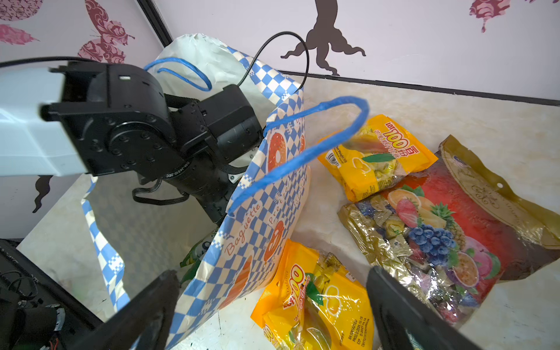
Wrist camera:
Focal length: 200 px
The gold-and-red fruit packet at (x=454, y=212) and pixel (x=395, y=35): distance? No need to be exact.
42 cm
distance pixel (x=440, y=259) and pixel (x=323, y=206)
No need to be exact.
19 cm
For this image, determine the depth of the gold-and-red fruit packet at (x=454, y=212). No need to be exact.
30 cm
